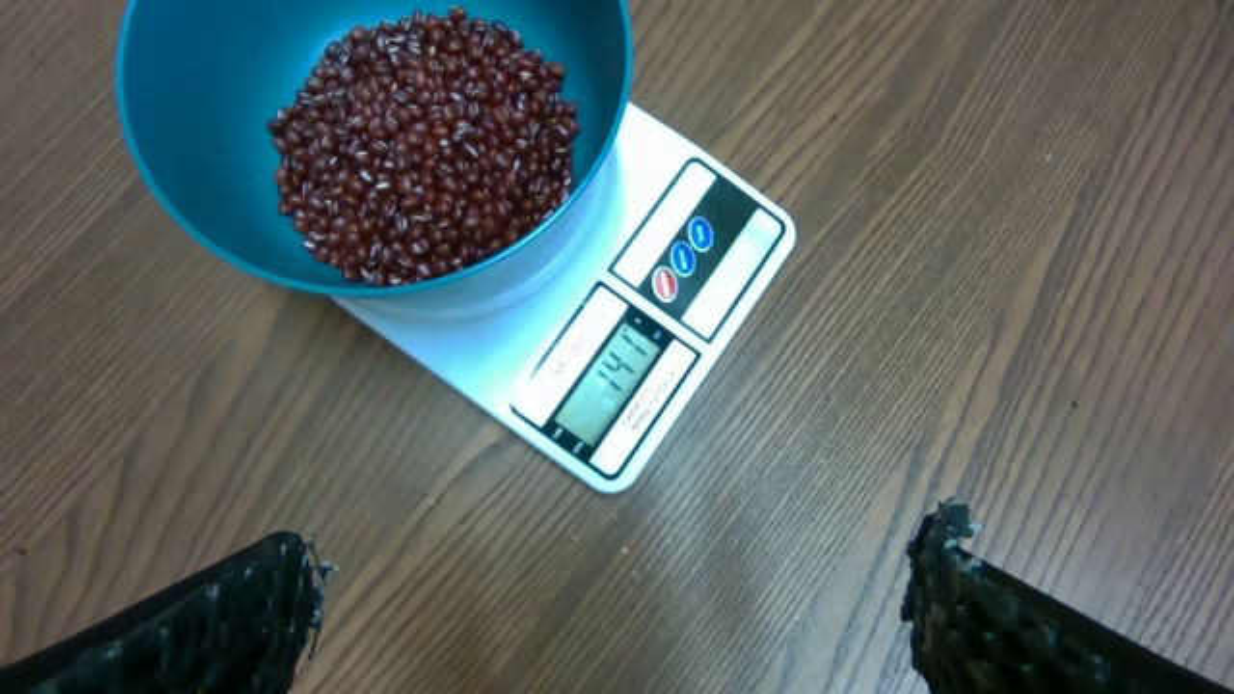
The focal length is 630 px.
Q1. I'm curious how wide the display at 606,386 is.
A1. ~21 millimetres

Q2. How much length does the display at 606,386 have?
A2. ~50 millimetres

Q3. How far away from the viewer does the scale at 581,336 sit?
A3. ~270 millimetres

